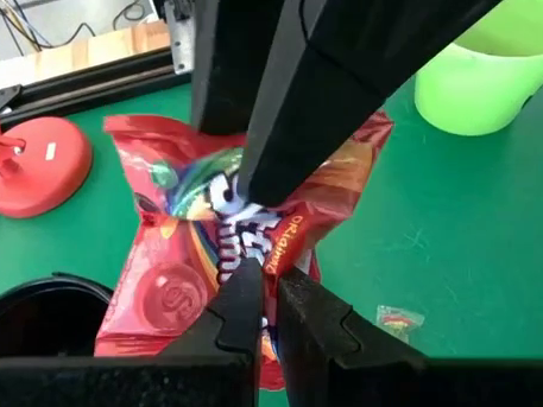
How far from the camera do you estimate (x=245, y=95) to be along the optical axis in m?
0.11

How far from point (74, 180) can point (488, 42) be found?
519 mm

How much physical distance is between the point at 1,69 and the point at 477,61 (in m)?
0.68

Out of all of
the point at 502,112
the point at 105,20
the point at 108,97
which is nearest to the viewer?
the point at 502,112

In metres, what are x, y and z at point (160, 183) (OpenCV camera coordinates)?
(-0.032, -0.006, 0.109)

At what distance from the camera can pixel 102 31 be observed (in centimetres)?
217.0

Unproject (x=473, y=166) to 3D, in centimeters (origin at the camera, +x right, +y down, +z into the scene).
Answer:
(21.3, -3.9, 43.0)

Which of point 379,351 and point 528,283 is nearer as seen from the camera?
point 379,351

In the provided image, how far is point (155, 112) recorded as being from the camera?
51.8 cm

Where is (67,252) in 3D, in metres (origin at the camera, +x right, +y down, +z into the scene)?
(-0.231, 0.055, 0.412)

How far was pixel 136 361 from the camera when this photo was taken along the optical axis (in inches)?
1.35

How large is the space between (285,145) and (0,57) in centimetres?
266.8

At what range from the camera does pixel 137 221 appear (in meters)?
0.43

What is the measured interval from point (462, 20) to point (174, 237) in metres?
0.09

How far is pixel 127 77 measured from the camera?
21.90 inches

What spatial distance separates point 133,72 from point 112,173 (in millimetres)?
187

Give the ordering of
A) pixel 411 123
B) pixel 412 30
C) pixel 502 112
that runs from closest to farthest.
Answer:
pixel 412 30
pixel 502 112
pixel 411 123

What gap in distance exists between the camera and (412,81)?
1.653ft

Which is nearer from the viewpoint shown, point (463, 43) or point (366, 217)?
point (366, 217)

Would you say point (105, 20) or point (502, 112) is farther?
point (105, 20)

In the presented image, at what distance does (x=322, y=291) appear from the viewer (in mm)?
86

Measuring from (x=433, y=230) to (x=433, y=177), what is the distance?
2.56 inches

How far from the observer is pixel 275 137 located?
8.3 cm
